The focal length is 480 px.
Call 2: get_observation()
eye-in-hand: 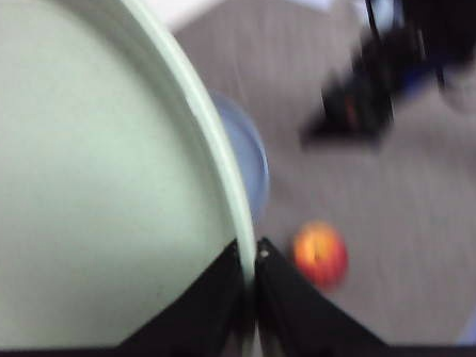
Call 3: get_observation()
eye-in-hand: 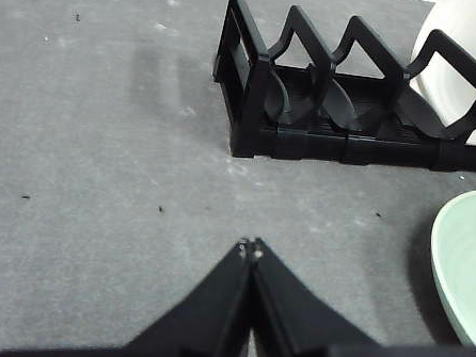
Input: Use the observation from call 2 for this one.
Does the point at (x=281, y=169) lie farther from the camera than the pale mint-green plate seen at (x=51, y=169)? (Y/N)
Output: Y.
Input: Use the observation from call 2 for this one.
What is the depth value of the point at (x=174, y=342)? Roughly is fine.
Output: The camera's distance to the point at (x=174, y=342) comes out to 8cm.
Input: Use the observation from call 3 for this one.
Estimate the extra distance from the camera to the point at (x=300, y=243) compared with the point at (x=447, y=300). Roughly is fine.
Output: Along the optical axis, the point at (x=300, y=243) is offset behind the point at (x=447, y=300) by 5cm.
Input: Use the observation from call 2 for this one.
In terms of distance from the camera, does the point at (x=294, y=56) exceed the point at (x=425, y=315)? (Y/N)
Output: Y.
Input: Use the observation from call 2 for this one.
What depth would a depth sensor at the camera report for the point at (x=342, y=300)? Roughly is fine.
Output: The point at (x=342, y=300) is at a depth of 65cm.
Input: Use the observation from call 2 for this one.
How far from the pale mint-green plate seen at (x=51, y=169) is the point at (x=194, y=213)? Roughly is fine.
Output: The segment joining the point at (x=194, y=213) and the pale mint-green plate seen at (x=51, y=169) has a length of 5cm.
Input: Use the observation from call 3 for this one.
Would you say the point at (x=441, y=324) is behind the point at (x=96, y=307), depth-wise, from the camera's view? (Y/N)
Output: Y.
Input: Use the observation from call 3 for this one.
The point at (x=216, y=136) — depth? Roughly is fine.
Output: From where the picture was taken, the point at (x=216, y=136) is about 36cm away.
